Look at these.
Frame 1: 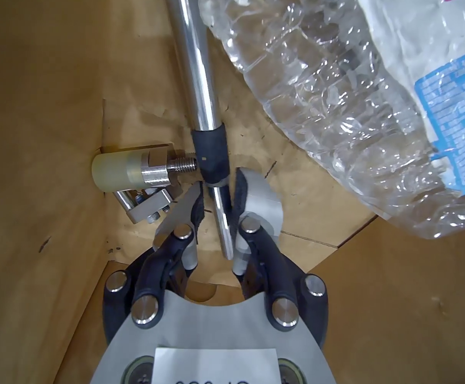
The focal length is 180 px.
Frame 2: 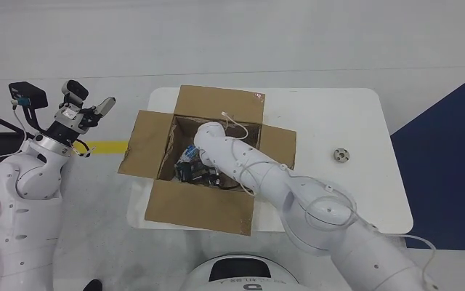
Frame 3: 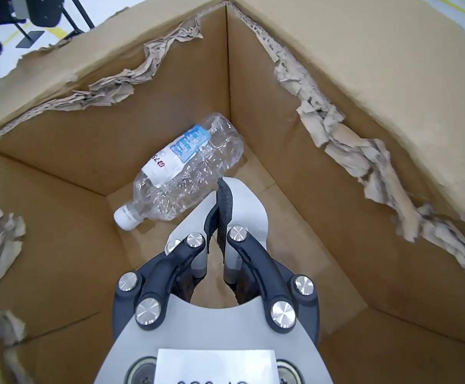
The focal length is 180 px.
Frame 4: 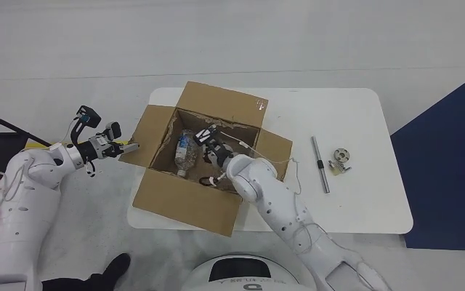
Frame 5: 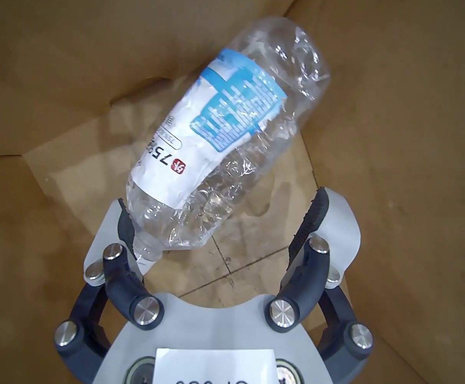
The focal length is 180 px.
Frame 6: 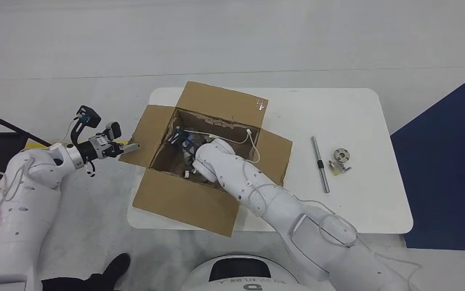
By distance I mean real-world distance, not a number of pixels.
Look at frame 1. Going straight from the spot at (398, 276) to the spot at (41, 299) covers 24 cm.
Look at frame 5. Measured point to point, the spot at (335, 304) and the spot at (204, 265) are 12 cm apart.
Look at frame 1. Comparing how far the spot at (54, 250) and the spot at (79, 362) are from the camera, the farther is the spot at (79, 362).
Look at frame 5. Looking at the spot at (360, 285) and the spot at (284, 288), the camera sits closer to the spot at (284, 288).
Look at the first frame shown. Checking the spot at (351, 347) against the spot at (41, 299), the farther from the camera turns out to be the spot at (351, 347).
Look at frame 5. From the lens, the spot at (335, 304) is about 7 cm away.
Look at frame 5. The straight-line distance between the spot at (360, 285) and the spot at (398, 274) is 7 cm.
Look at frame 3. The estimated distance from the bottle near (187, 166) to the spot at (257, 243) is 16 cm.
